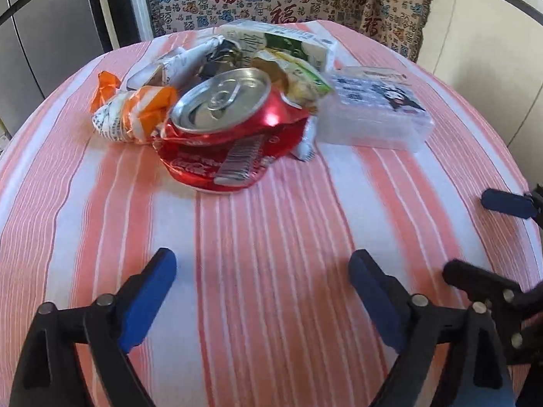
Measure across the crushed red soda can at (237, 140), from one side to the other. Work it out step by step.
True size: about 6.1 cm
Opposite edges: (191, 89), (265, 171)
Size in the image = sqrt((265 - 191)^2 + (171 - 89)^2) = 110 px
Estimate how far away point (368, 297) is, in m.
0.08
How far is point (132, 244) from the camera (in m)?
0.12
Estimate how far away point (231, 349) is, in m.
0.09
